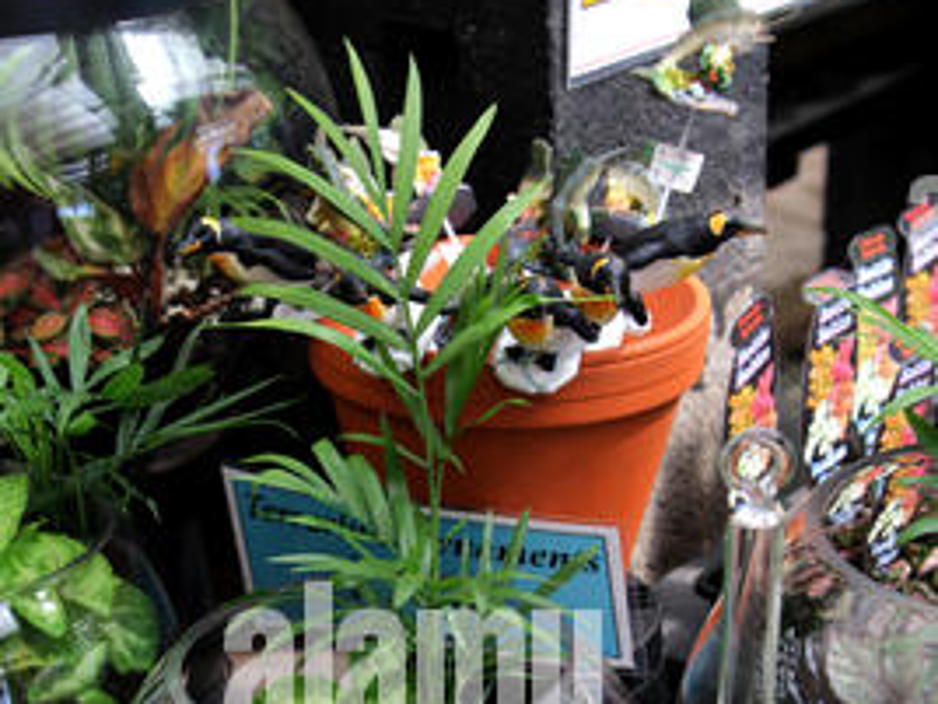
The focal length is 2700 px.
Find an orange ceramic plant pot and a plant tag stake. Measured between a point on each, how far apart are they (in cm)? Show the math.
Orange ceramic plant pot: at (558, 429), depth ≈ 105.0 cm
Plant tag stake: at (869, 337), depth ≈ 114.0 cm
Difference in the image plane ≈ 14.5 cm
Depth difference = 114.0 − 105.0 = 9.0 cm
Total distance = √(difference in the image plane² + depth difference²) = √(14.5² + 9.0²) = 17.1 cm
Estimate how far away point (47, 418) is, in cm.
104.1
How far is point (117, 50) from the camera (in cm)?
108.7
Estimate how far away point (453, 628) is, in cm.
95.4
